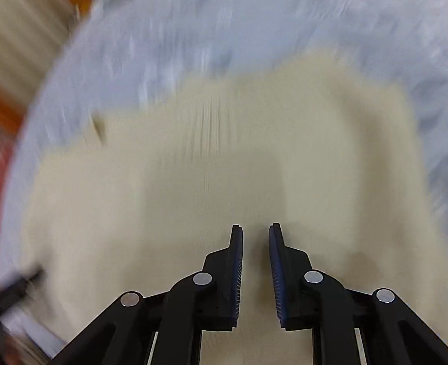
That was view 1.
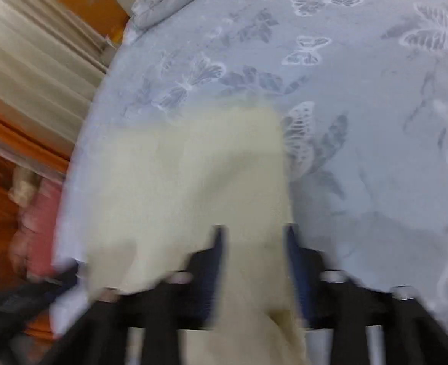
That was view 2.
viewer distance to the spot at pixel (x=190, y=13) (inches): 24
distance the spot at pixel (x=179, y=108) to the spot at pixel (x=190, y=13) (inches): 19
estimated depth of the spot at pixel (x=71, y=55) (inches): 54
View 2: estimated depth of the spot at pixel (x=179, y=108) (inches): 15
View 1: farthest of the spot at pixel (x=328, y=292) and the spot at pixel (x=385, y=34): spot at pixel (x=385, y=34)
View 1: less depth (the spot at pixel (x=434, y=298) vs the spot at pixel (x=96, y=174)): spot at pixel (x=434, y=298)
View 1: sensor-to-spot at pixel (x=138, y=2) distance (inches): 20
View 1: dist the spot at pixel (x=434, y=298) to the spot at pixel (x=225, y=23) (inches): 14
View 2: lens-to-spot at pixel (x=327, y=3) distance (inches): 10
